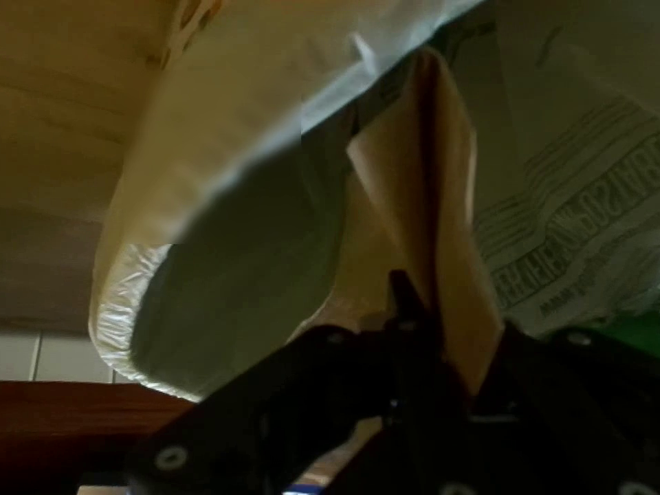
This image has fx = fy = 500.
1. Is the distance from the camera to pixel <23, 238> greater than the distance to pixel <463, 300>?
Yes
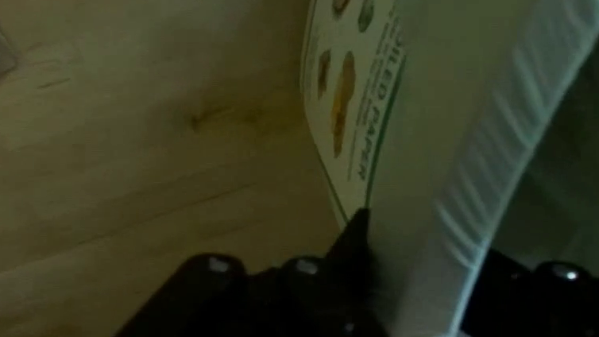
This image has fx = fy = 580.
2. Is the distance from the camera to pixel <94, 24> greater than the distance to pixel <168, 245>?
No
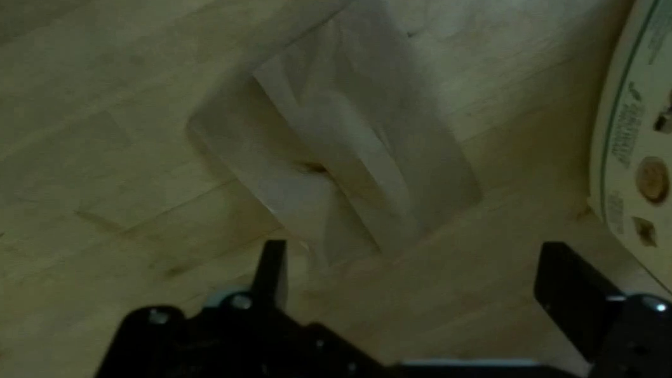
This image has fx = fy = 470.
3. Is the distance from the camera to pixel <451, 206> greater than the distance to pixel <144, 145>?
Yes
